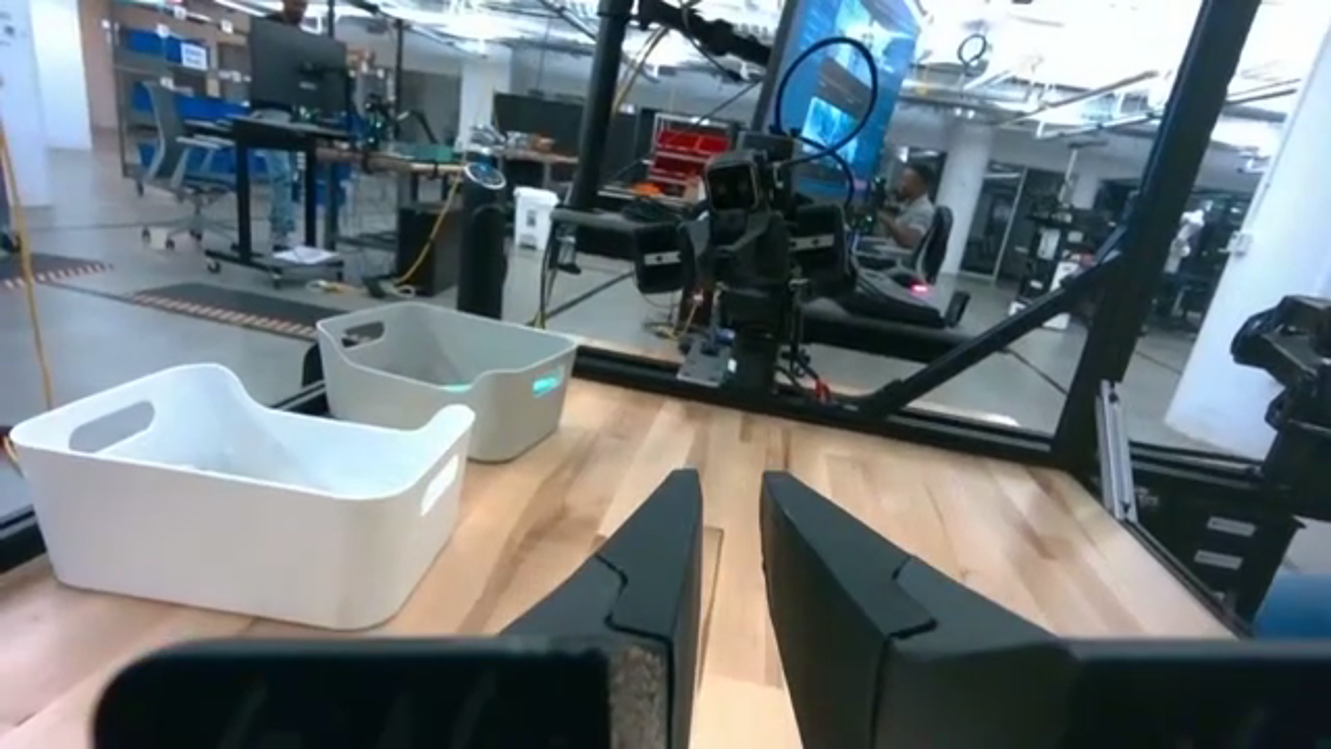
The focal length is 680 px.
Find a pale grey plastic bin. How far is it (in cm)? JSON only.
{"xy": [419, 356], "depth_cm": 65.7}
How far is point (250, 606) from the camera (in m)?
0.329
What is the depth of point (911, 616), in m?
0.061
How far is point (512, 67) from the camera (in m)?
4.635
